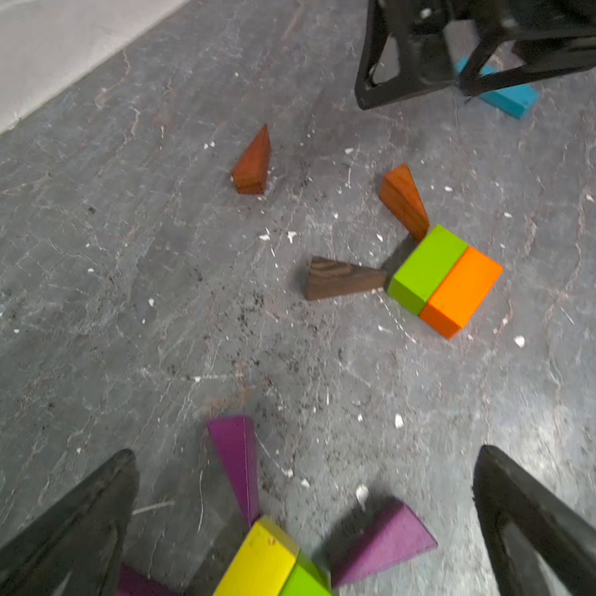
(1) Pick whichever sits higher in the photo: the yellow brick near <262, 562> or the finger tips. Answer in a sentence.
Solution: In the photo, the finger tips appear higher than the yellow brick near <262, 562>.
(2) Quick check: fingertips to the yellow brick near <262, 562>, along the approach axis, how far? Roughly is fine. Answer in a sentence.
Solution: Counting only the direction the gripper points, the yellow brick near <262, 562> is ahead of the jaw tips by 0.04 m.
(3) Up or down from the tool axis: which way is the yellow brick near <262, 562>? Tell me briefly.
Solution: You'd move down.
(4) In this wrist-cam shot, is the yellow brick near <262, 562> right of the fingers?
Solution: No.
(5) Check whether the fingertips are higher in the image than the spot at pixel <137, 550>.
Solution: Yes.
